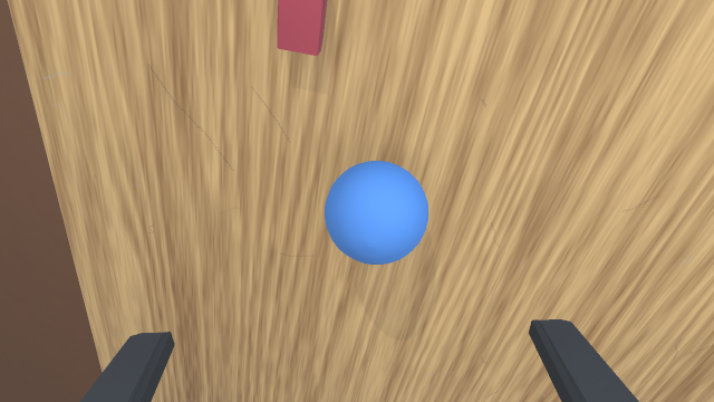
| more distant of the ball located at x=376, y=212 / point x=137, y=204 | point x=137, y=204 |
| direct distance point x=656, y=347–the ball located at x=376, y=212 (meters) | 0.179 |
| point x=251, y=322 / point x=88, y=123 distance (meters) | 0.138 |
| camera range to point x=88, y=123 (meters) | 0.206 |
| more distant: point x=251, y=322 or point x=676, y=252 | point x=251, y=322 |
| point x=656, y=347 depth estimate (meters) | 0.230 |
| Euclidean distance point x=137, y=204 to point x=676, y=252 (meters) | 0.258 |
| point x=370, y=313 depth (from camera) (meters) | 0.247 |
